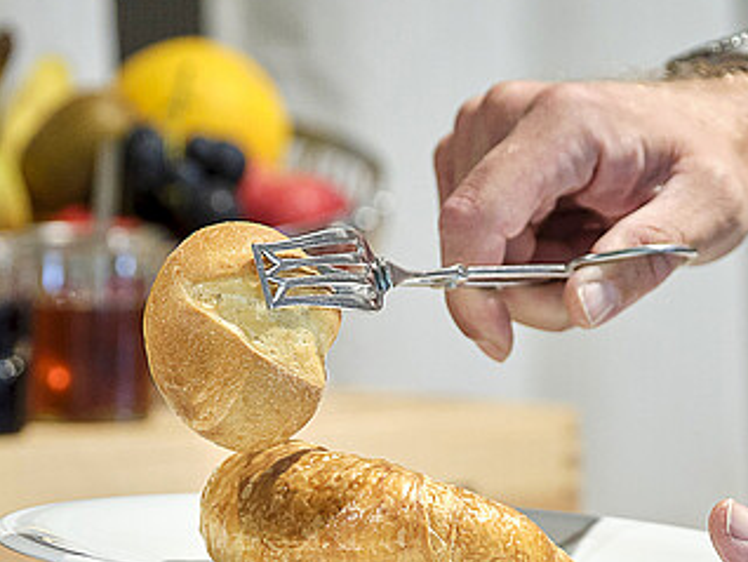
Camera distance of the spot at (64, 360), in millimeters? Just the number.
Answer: 2154
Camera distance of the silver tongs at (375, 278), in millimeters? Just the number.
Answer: 1396
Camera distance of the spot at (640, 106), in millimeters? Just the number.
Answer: 1578
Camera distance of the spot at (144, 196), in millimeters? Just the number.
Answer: 2298
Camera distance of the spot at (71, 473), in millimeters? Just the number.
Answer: 2041
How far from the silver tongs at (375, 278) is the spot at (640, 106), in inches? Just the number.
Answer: 9.1
